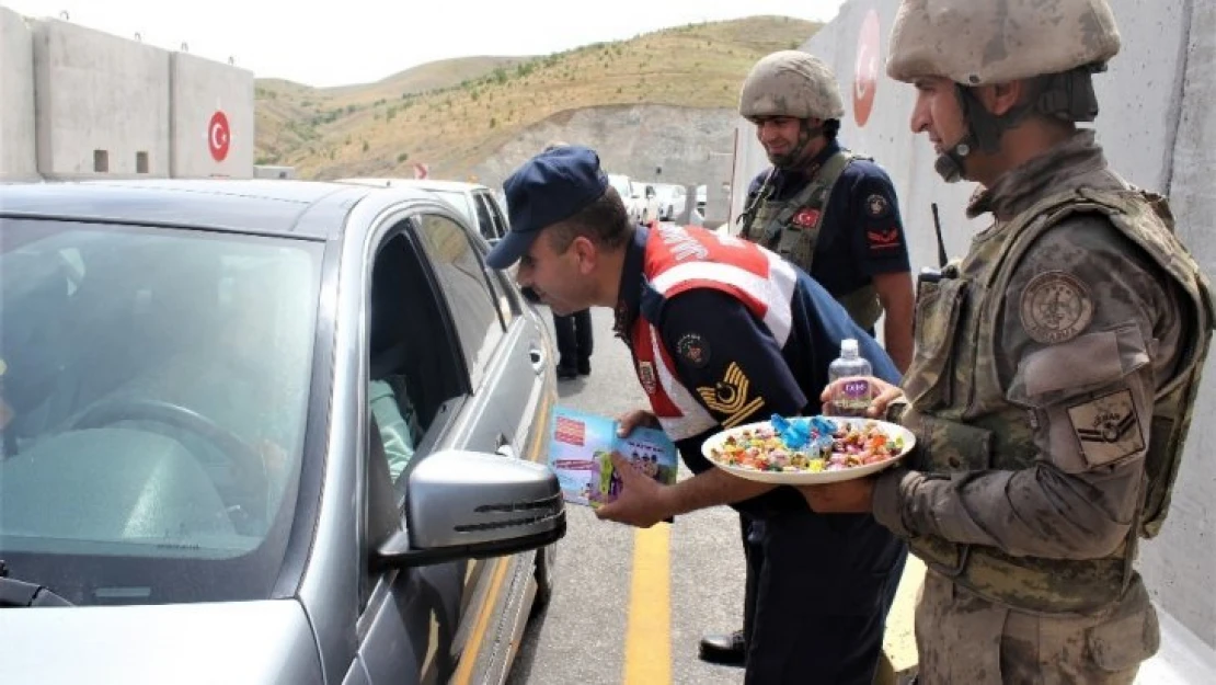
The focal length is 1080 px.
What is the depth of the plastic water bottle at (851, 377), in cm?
201.2
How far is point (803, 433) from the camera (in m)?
1.897
